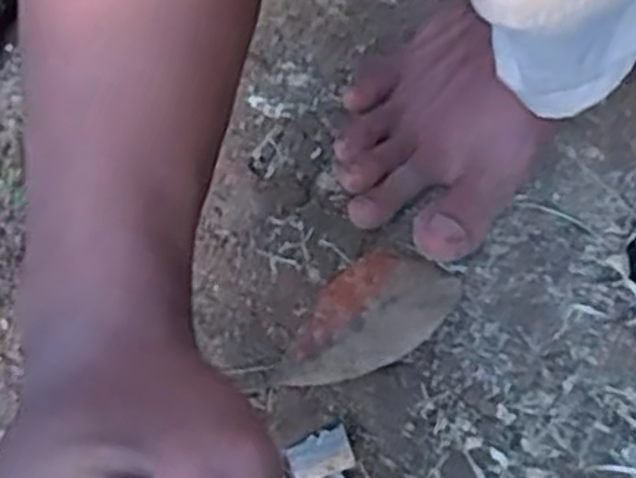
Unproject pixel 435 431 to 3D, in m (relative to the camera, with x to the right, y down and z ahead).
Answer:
(0.052, 0.086, 0.396)

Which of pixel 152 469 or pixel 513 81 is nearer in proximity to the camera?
pixel 152 469

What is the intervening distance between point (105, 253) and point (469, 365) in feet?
0.73

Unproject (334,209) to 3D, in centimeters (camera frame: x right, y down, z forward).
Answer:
(0.8, -1.4, 46.5)

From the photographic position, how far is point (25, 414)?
0.22m

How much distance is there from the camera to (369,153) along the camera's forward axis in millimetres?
461

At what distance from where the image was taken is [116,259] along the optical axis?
0.787ft

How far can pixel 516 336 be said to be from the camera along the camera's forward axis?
16.45 inches

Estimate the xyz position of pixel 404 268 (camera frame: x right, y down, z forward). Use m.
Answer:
(0.042, 0.015, 0.438)

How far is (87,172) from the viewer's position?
0.25 meters

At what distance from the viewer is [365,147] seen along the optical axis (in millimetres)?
464

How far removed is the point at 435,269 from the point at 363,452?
0.320 ft

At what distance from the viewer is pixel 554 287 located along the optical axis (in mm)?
429

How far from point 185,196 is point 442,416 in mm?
187

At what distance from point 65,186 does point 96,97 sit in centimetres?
2.7

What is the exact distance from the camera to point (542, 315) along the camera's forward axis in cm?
42.2

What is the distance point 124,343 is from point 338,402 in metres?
0.19

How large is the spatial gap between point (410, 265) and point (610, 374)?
10.4cm

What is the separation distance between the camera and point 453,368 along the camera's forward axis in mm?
413
